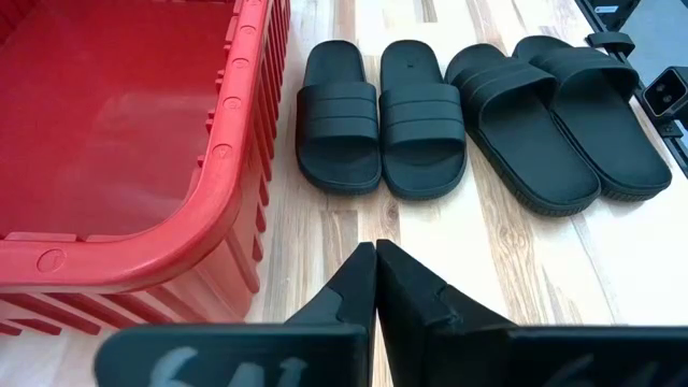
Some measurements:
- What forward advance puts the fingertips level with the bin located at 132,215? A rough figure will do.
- Around 0.24 m.
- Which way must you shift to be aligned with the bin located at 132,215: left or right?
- Left.
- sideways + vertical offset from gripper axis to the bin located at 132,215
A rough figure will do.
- Left: 0.23 m, then down: 0.09 m.
